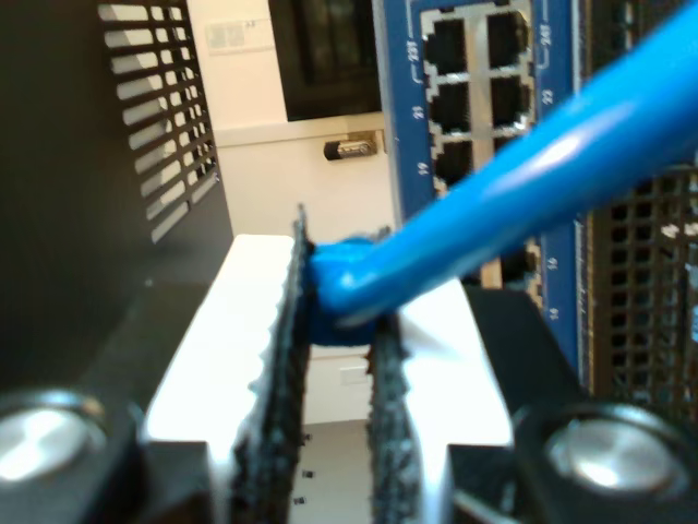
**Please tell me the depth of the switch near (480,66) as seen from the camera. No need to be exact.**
17 cm

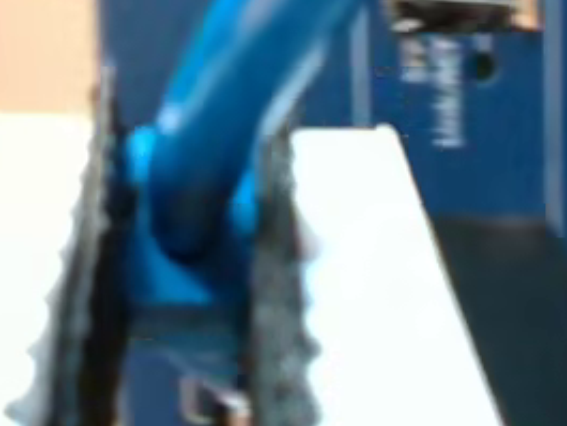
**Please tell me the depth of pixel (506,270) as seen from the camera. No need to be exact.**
9 cm

